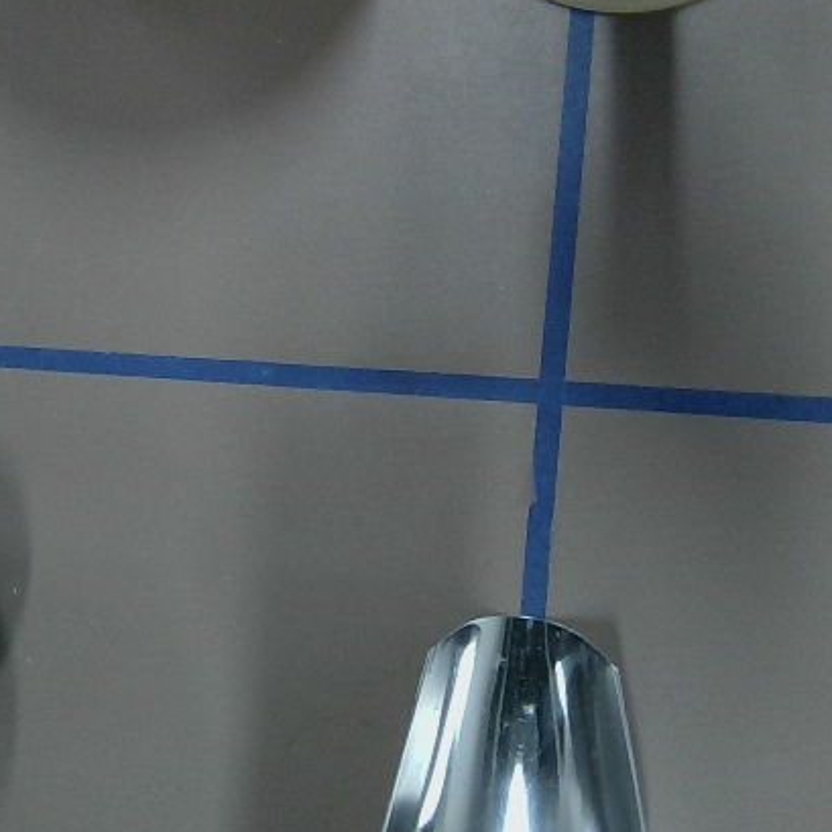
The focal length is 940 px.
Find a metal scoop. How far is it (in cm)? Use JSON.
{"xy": [515, 824], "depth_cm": 33.6}
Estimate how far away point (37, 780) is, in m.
0.399
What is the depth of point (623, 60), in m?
0.381
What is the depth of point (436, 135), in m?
0.391
